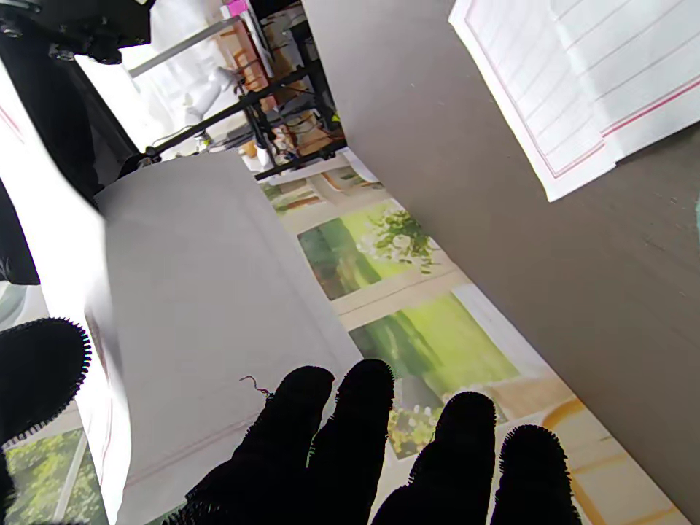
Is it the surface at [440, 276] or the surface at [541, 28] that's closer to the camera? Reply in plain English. The surface at [541, 28].
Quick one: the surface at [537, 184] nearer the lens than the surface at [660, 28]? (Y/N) N
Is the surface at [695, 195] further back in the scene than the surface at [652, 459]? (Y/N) N
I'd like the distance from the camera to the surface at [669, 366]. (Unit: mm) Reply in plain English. That's 300 millimeters.
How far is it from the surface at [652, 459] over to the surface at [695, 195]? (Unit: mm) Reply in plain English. They're about 260 millimeters apart.
